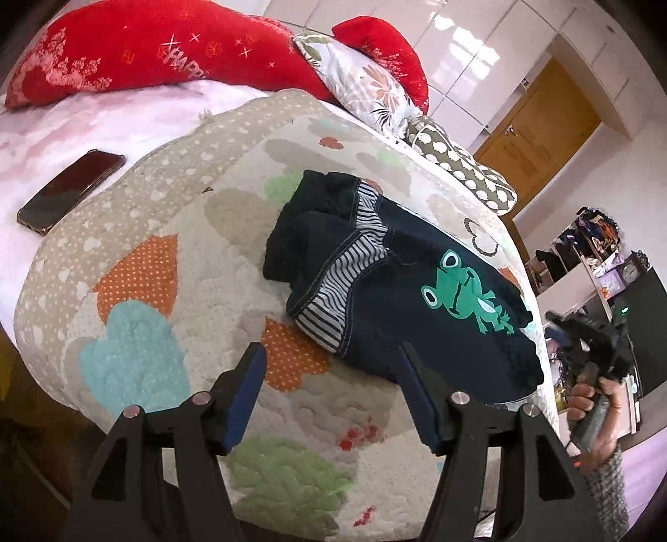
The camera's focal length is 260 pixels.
From the surface at (265,234) to the surface at (361,444) it is 20.8 cm.
From the surface at (205,271) to the surface at (118,338) it is 9.2 cm.
From the surface at (486,186) to the surface at (379,65) it is 51.8 cm.
From where the picture was taken, the surface at (265,234) is about 24.6 cm away.
